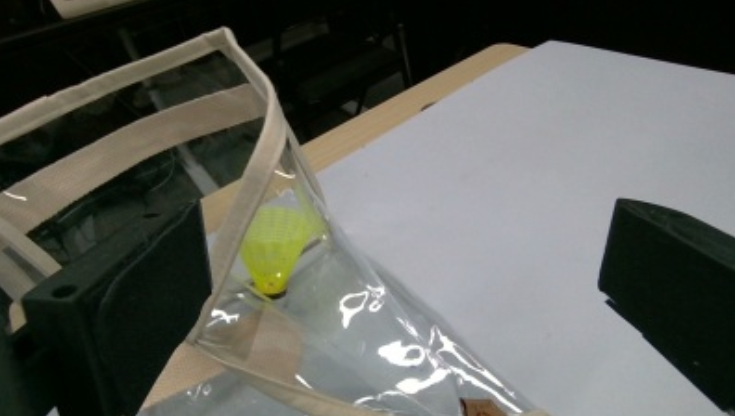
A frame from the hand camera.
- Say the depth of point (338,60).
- Its depth is about 130.0 centimeters.
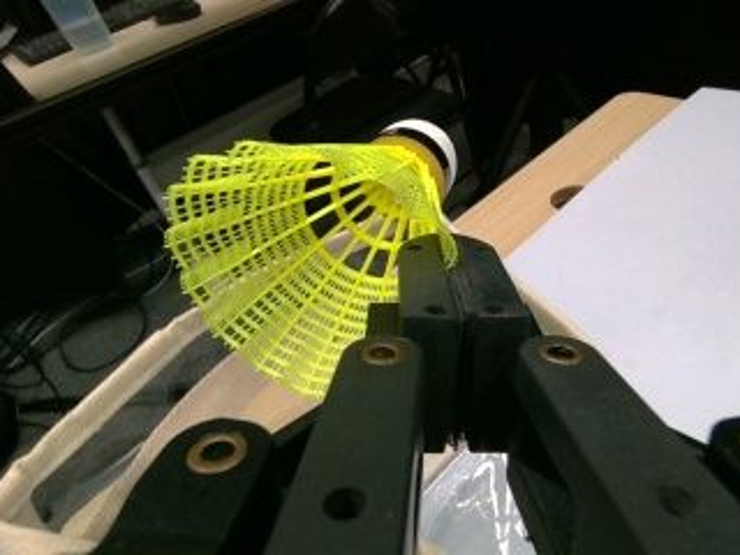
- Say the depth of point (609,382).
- Its depth is about 6.6 centimeters.
